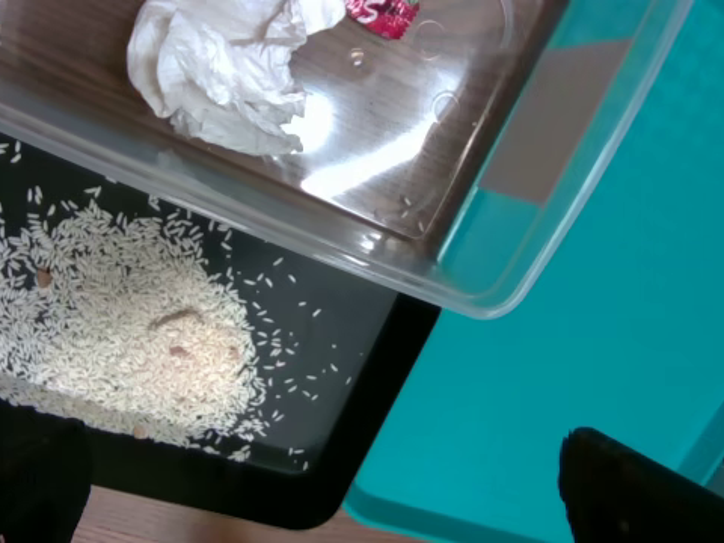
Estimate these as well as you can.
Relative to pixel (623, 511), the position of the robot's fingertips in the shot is higher.
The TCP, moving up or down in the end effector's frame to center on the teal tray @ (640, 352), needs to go 5.5 in down.
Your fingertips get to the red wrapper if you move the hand 1.3 in to the right, 3.0 in up and 8.6 in forward.
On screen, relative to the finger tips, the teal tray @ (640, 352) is higher.
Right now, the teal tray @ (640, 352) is 14.0 in from the gripper tips.
